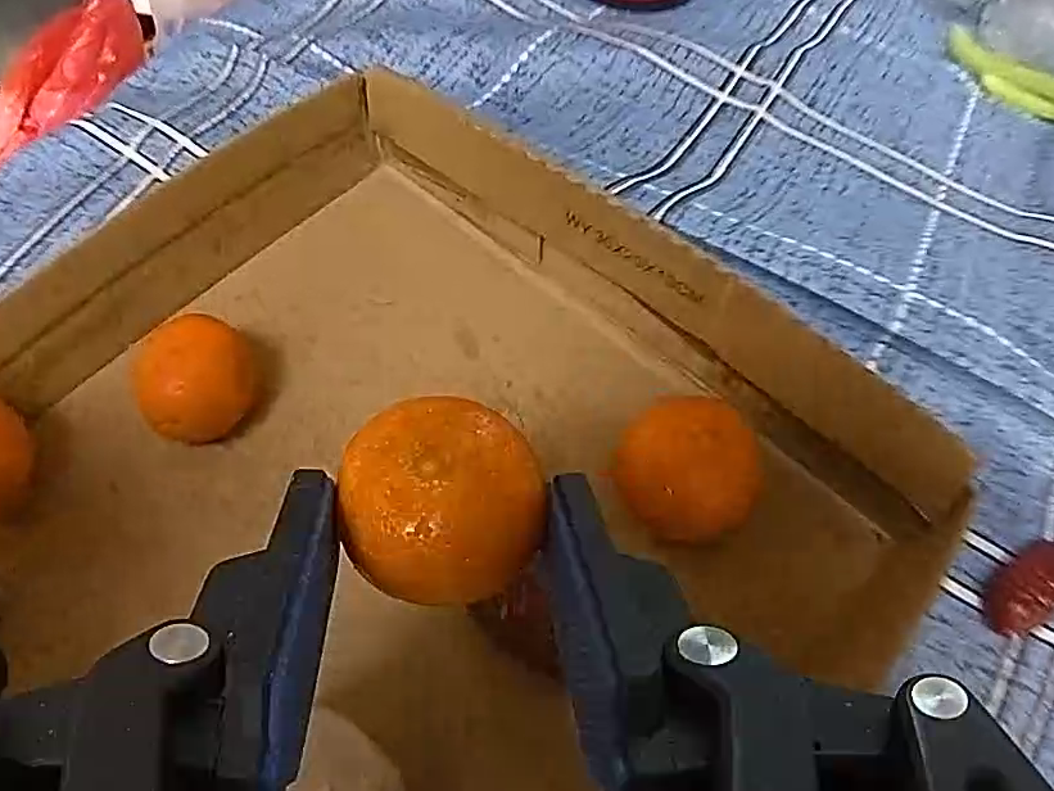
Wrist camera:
Do you think the mandarin seen at column 197, row 373 or the orange seen at column 439, row 488 is closer to the camera?
(1) the orange (2) the mandarin

(1)

How wide is the orange seen at column 439, row 488 where the fingers would close on it?
(1) 6.6 centimetres (2) 3.1 centimetres

(2)

Please tell me the depth of the cardboard box seen at column 389, row 244 as seen from the camera.
(1) 23.7 centimetres (2) 36.0 centimetres

(1)

